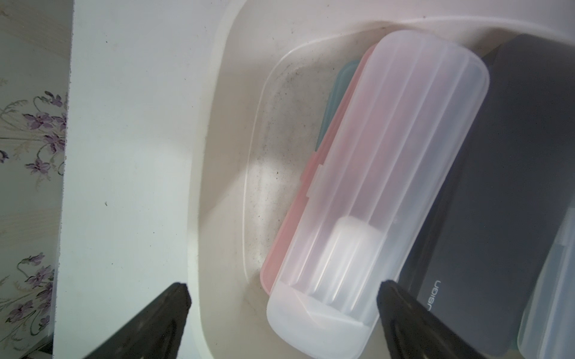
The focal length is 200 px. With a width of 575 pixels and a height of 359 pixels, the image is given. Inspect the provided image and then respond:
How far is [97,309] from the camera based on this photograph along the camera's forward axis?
0.779 ft

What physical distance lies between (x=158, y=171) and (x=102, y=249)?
113mm

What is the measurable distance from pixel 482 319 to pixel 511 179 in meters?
0.092

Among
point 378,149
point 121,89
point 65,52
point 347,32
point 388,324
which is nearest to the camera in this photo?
point 388,324

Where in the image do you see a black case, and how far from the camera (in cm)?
(497, 186), 13.6 cm

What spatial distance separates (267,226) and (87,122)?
0.231 meters

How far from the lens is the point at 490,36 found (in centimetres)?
14.3

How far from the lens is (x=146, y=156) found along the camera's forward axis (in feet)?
0.723

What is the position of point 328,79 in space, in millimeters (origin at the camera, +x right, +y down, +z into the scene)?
(41, -88, 194)

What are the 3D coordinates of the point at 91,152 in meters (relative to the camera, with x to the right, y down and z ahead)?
(-0.220, -0.027, 0.228)

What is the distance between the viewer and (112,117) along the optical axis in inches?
8.78

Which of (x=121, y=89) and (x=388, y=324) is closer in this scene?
(x=388, y=324)

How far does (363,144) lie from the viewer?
13.8cm

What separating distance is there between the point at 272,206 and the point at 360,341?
122 mm

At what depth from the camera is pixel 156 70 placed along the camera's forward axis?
0.703ft

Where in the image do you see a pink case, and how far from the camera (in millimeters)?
(280, 256), 152 millimeters

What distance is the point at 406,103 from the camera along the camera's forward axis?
0.434ft

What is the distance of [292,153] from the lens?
200 millimetres

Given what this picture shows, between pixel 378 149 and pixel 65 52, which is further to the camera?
pixel 65 52
